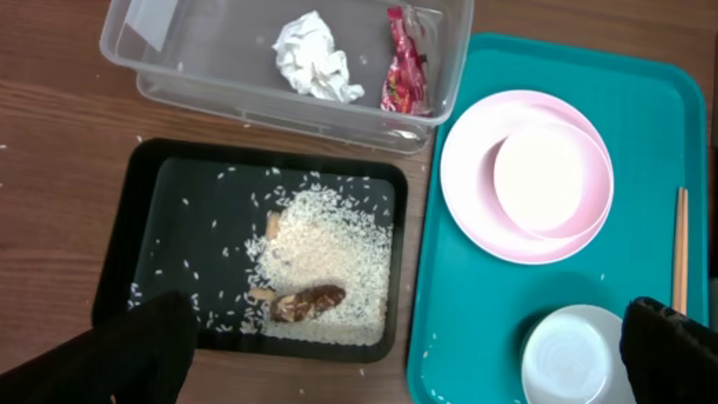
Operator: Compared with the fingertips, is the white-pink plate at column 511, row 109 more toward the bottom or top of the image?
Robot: top
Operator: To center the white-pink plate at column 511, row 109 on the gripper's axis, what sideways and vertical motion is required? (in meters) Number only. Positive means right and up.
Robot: 0.110, -0.096
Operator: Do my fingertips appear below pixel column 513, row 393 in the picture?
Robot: no
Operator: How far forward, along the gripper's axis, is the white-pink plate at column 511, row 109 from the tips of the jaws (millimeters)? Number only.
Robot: 390
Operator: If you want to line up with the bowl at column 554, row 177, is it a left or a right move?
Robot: right
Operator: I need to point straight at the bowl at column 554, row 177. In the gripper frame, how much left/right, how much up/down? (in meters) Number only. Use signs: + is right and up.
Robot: 0.154, -0.158
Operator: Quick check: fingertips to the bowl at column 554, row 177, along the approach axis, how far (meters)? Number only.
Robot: 0.351
